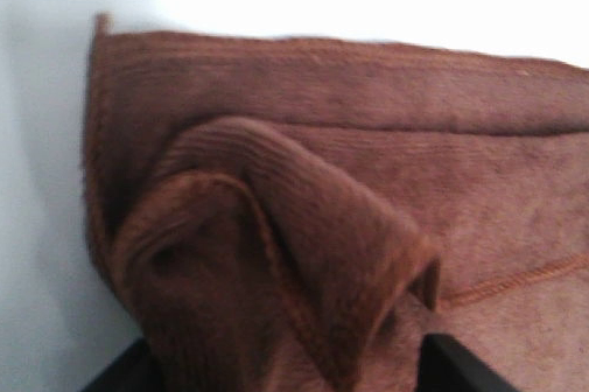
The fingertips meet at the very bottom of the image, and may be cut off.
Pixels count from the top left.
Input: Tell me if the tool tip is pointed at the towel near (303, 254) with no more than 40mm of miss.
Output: yep
